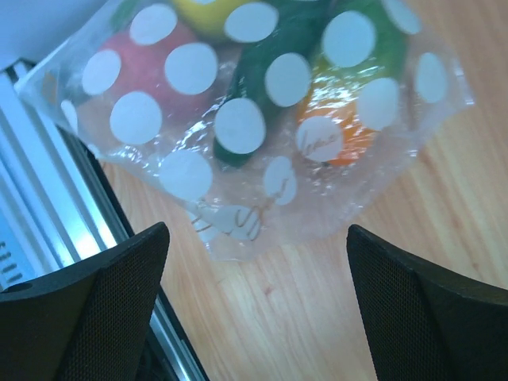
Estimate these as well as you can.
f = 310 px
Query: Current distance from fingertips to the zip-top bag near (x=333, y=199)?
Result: It measures 122 millimetres.
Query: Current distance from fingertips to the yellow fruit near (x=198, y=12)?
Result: It measures 132 millimetres.
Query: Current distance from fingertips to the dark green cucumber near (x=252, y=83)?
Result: It measures 85 millimetres.
